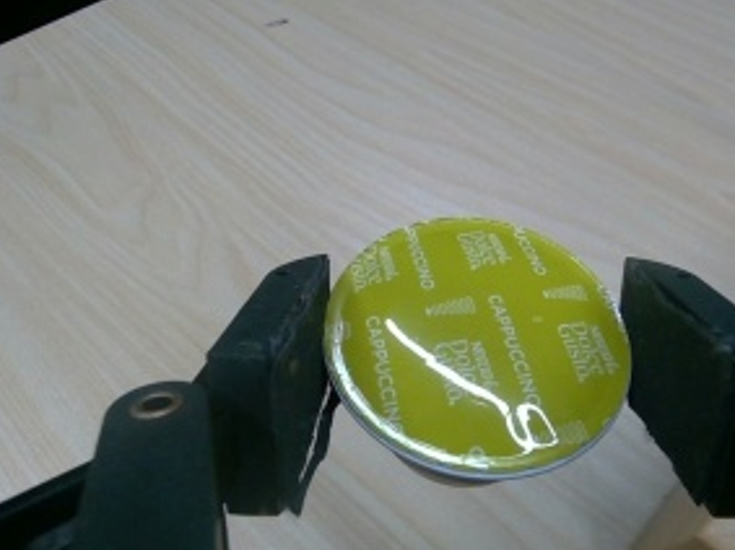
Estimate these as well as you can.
Question: Point to a yellow coffee capsule, then give the depth in centimetres.
Answer: 476,343, 8 cm

